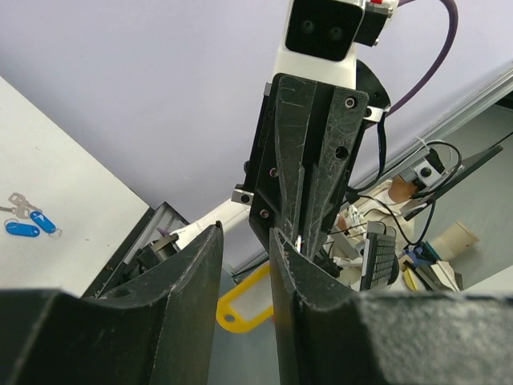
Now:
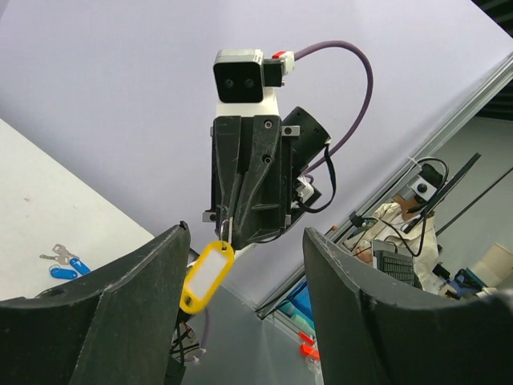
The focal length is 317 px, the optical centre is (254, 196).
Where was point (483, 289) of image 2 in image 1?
[437, 262]
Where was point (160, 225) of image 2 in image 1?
[137, 177]
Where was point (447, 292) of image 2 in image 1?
[405, 262]
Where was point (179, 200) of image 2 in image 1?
[160, 151]
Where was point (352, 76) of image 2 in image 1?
hidden
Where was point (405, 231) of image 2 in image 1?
[406, 218]
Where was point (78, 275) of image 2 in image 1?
[41, 231]
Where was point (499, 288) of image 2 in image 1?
[451, 262]
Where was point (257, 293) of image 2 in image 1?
[235, 258]
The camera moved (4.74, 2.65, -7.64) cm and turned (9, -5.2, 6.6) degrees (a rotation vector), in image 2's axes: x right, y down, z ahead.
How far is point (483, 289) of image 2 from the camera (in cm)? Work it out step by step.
Same point in image 1: (437, 262)
Lens distortion: small
With the camera's turn undone = (437, 262) rotated by (-9, 5.2, -6.6) degrees = (497, 296)
Disparity in x = 497 − 483 = 14 px
Pixels from centre = 497 − 254 = 243 px
Depth = (focal length × move right − pixels from centre × move ahead) ÷ disparity = (317 × 4.74 − 243 × (-7.64)) ÷ 14 = (1502.58 − (-1856.52)) ÷ 14 = 3359.1 ÷ 14 = 239.9 cm
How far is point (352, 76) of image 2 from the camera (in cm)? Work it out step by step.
Same point in image 1: hidden, so can't triangulate
Estimated depth ≈ 75.2 cm
